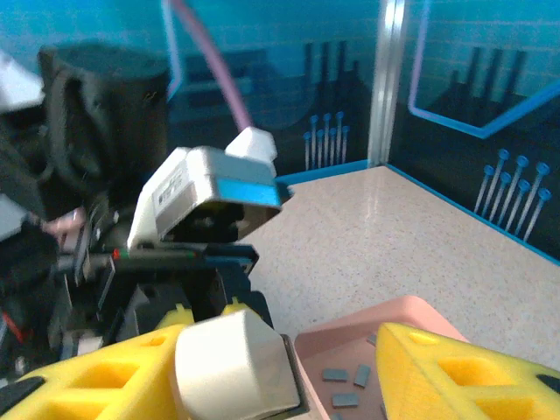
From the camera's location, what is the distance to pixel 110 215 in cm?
20.4

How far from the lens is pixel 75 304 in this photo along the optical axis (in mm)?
152

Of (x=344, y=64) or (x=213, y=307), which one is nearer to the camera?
(x=213, y=307)

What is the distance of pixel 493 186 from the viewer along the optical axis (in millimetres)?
660

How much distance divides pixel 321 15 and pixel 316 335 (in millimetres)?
666

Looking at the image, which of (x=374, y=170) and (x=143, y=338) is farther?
(x=374, y=170)

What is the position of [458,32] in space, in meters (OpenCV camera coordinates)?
(0.346, -0.352, 0.660)

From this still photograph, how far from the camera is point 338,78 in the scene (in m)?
0.822

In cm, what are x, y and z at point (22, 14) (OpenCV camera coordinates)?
(-42.3, -32.5, 55.5)

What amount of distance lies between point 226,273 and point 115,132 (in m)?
0.095

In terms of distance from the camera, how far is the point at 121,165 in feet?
0.636

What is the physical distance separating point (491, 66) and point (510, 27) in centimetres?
6.4

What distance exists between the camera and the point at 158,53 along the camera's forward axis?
657 mm

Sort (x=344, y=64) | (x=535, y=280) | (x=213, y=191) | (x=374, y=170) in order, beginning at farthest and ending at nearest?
(x=374, y=170)
(x=344, y=64)
(x=535, y=280)
(x=213, y=191)

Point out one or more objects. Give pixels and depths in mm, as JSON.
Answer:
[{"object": "staples", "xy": [337, 374], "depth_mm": 385}]

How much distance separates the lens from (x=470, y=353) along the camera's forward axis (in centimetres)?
7.1

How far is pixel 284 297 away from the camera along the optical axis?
50.3cm

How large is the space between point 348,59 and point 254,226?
0.766m
